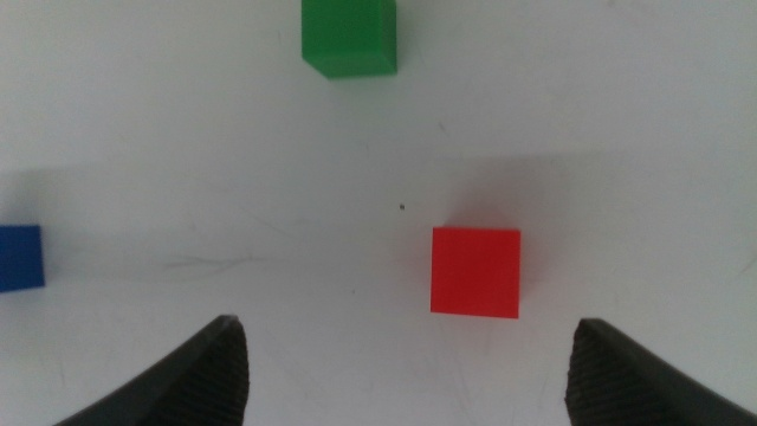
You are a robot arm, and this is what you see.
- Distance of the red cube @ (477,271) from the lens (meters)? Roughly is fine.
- Roughly 0.30 m
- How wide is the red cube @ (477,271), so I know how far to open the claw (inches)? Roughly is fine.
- Roughly 2 in
